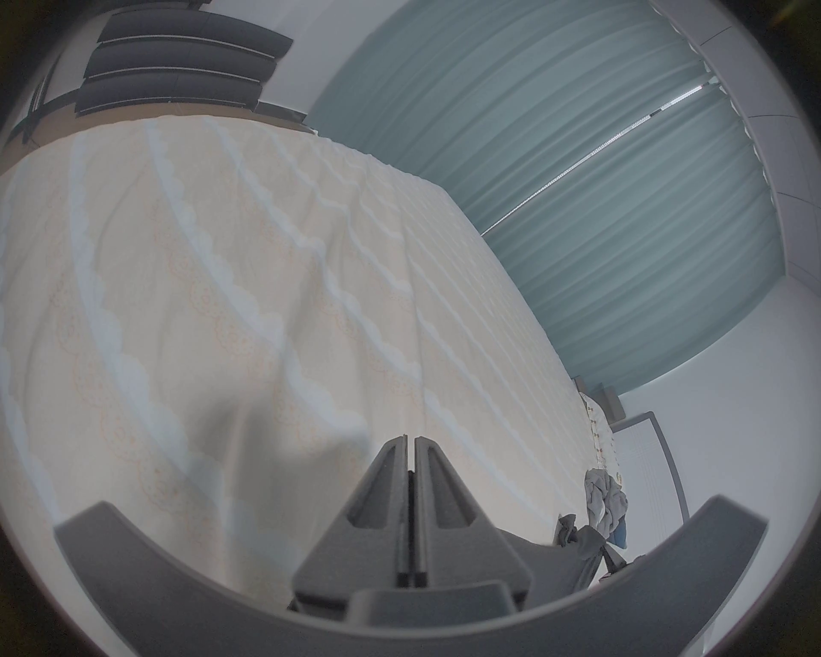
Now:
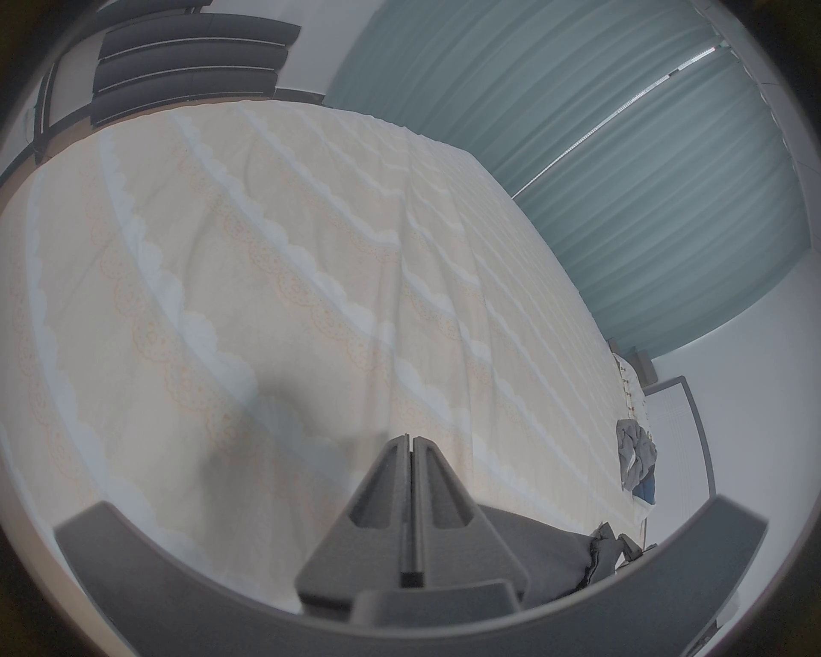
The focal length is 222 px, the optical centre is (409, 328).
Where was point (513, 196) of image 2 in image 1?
[481, 231]
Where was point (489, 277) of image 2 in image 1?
[441, 352]
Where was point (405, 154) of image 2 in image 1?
[354, 186]
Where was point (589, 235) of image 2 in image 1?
[559, 273]
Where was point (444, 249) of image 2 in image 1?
[375, 324]
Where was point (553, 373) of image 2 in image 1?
[516, 459]
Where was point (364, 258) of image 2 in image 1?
[230, 367]
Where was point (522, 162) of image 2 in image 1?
[495, 199]
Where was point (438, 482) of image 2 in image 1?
on the gripper
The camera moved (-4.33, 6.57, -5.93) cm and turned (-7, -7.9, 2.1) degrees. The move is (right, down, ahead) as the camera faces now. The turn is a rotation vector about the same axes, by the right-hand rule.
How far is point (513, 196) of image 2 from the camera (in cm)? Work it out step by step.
Same point in image 1: (481, 231)
Lens distortion: too large to triangulate
Depth by eye: about 119.7 cm
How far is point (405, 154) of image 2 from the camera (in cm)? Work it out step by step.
Same point in image 1: (354, 186)
Lens distortion: too large to triangulate
Depth by eye: about 33.0 cm
